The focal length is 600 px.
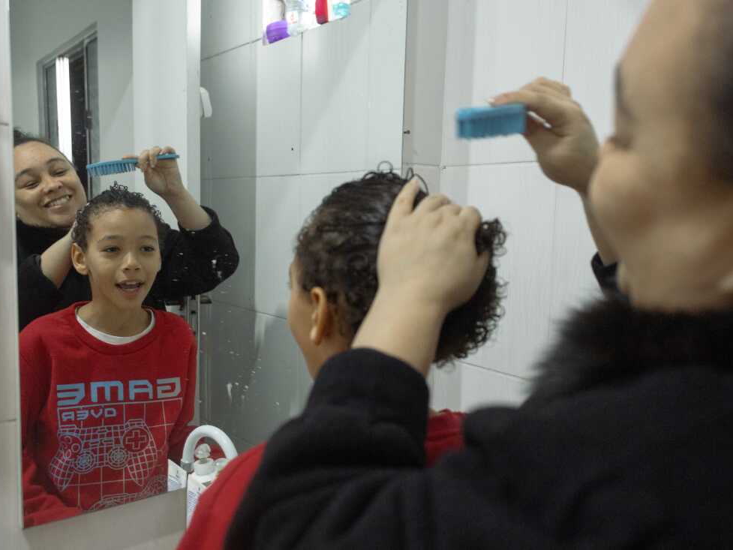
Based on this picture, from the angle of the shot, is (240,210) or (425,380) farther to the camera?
(240,210)

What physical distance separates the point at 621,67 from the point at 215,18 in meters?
0.87

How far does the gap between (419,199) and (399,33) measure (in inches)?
26.1

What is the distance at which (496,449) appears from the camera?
34cm

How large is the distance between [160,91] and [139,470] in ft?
2.06

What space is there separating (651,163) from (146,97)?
84 cm

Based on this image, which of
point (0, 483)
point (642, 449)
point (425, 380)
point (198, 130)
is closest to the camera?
point (642, 449)

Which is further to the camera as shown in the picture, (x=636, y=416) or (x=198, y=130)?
(x=198, y=130)

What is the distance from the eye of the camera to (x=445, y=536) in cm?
33

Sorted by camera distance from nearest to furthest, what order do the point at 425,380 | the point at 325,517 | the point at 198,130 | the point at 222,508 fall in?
the point at 325,517, the point at 425,380, the point at 222,508, the point at 198,130

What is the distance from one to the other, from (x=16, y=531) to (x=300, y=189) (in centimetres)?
73

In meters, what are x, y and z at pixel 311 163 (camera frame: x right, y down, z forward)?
(-0.11, -0.22, 1.18)

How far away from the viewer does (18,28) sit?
0.84 metres

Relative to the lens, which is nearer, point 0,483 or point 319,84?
point 0,483

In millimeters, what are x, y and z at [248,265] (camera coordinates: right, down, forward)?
(-222, -17, 1123)

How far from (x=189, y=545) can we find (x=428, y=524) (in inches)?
13.9

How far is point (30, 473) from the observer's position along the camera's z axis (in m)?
0.89

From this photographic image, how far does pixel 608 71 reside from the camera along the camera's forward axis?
90 centimetres

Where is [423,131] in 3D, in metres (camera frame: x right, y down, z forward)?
(0.11, -0.28, 1.18)

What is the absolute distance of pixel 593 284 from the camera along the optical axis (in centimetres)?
92

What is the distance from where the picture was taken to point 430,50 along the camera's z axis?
116 cm

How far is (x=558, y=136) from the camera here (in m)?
0.62

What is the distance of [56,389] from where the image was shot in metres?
0.90
